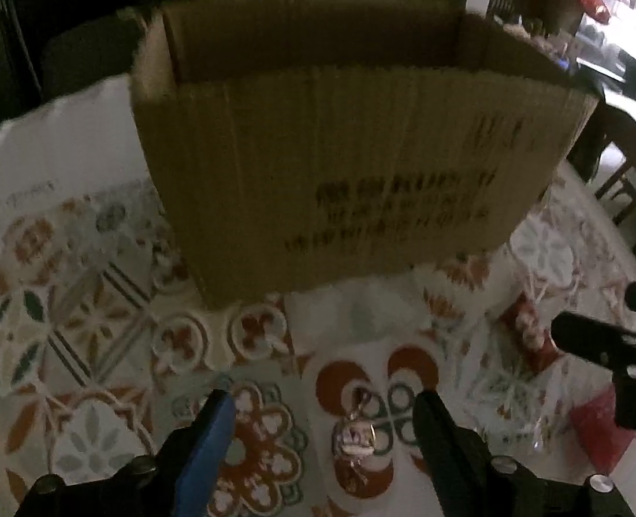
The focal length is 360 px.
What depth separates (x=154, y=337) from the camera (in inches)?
8.20

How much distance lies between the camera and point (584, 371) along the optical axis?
20.2 cm

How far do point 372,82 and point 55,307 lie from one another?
261 millimetres

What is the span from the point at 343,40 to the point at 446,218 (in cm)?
15.3

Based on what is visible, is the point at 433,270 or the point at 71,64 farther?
the point at 71,64

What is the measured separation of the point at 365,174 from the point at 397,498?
0.550 feet

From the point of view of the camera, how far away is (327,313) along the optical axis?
0.223 metres

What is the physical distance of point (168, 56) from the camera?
7.37 inches

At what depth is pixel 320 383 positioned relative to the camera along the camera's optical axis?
19.6 cm

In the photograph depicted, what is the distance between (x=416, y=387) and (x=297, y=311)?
0.288 feet

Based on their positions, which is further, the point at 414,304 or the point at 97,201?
the point at 97,201

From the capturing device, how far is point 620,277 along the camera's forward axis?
0.258m

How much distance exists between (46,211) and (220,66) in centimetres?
22.4

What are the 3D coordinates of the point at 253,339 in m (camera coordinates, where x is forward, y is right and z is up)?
(0.211, -0.039, -0.049)

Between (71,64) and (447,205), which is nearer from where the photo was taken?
(447,205)

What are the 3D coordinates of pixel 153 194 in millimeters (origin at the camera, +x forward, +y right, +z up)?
(286, -143, 60)

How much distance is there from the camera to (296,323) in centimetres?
21.8

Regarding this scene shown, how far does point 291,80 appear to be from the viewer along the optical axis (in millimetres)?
108

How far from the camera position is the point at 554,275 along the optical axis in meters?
0.252

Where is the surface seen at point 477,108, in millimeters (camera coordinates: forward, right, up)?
(135, 68, 67)

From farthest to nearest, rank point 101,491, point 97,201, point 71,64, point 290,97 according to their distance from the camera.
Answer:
point 71,64, point 97,201, point 290,97, point 101,491

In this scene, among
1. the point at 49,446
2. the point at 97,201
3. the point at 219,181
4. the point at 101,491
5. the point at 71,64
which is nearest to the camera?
the point at 101,491

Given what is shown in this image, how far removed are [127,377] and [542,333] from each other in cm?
27.2
